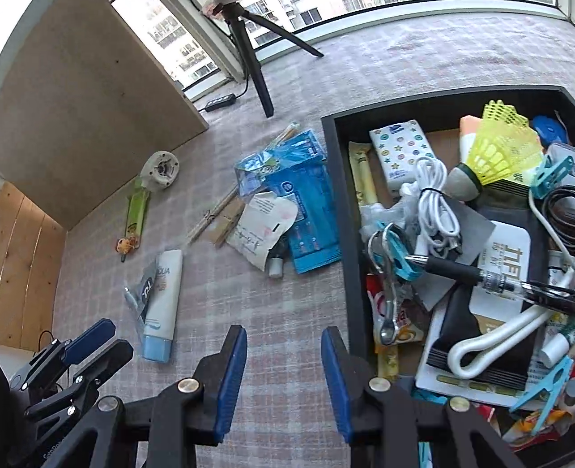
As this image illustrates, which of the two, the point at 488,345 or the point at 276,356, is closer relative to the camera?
the point at 488,345

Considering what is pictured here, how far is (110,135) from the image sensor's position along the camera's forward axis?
42.5 cm

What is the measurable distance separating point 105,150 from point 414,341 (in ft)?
1.932

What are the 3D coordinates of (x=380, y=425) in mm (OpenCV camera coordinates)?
(25, 50, 58)

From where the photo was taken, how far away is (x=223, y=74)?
0.490 meters

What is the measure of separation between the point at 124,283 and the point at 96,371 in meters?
0.280

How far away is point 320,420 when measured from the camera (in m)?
0.197

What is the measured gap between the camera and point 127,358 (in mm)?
163

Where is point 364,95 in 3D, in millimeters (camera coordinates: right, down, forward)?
(102, -188, 329)

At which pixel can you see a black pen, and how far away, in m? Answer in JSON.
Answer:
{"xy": [493, 278], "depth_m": 0.129}

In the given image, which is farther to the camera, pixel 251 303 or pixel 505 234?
pixel 251 303

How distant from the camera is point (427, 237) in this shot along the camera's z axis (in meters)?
0.168

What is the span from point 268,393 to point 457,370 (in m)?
0.171

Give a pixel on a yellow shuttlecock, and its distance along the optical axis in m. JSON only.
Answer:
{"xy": [502, 150], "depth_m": 0.139}

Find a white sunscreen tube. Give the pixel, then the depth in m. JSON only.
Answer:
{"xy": [162, 303], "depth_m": 0.295}

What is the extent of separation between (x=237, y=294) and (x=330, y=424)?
0.529ft

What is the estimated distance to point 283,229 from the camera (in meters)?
0.258

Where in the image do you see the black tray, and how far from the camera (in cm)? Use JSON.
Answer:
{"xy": [338, 213], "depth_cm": 21.8}

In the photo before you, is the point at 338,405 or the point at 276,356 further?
the point at 276,356

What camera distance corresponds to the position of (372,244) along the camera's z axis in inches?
7.68

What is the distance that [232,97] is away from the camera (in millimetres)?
442
